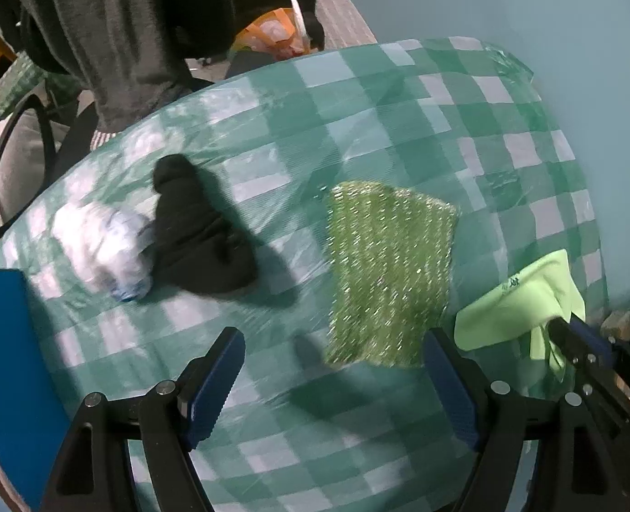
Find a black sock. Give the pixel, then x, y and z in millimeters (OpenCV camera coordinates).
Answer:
(197, 240), at (-57, -7, 128)

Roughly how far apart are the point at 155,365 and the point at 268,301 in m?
0.094

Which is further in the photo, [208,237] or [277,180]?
[277,180]

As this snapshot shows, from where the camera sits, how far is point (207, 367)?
84 millimetres

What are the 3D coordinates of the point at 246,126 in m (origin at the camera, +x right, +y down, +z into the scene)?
(-0.046, -0.084, 0.165)

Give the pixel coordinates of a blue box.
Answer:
(1, 349)

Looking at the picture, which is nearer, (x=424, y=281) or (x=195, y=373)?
(x=195, y=373)

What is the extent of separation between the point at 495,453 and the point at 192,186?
0.162m

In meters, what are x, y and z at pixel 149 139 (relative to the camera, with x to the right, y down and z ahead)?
(-0.119, -0.082, 0.162)

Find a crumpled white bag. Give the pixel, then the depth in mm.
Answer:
(101, 245), 120 mm

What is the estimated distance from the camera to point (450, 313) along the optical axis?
16.1 centimetres

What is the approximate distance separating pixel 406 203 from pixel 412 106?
0.249 feet

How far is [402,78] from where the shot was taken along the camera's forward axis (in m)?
0.168

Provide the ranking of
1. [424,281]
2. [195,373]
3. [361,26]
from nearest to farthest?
[195,373], [424,281], [361,26]

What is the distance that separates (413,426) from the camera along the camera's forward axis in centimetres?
15.9

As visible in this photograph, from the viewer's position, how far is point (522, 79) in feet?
0.552

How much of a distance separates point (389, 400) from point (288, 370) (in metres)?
0.069

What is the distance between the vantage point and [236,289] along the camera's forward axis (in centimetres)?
12.3

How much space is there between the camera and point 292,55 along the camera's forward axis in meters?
0.567

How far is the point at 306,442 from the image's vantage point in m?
0.158
